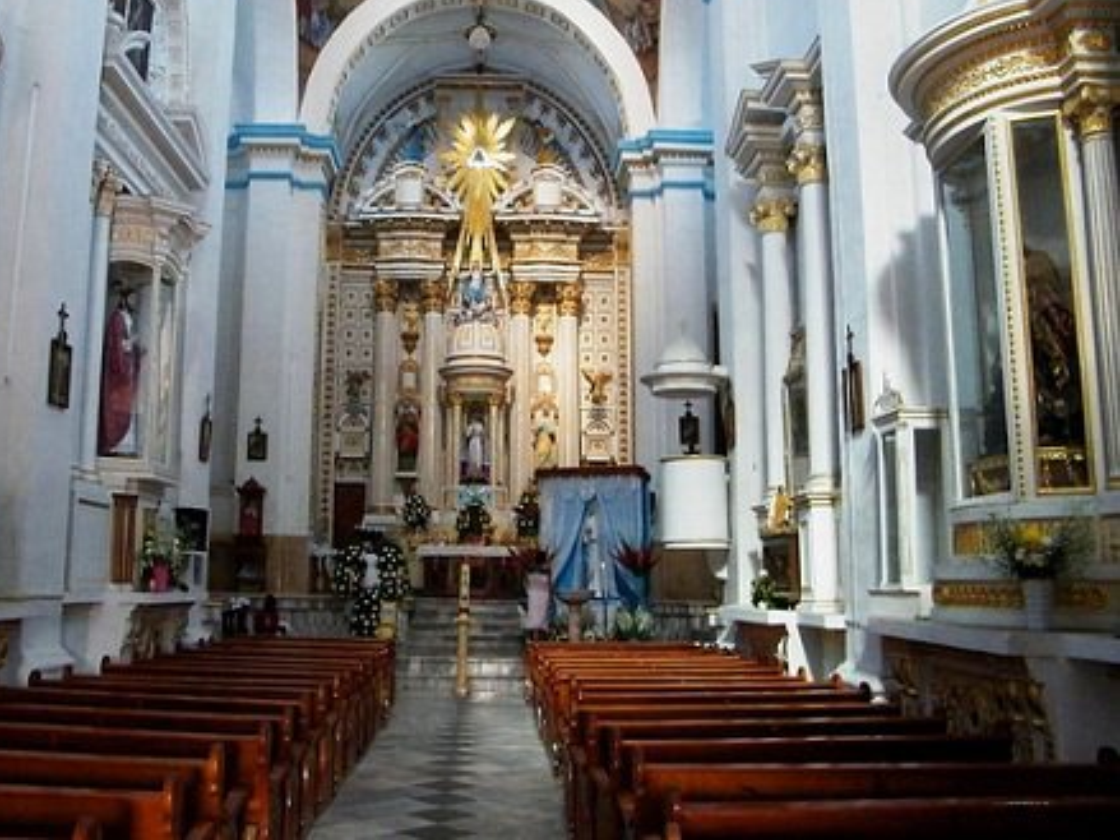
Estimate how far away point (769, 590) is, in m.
9.172
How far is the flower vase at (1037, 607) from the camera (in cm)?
468.8
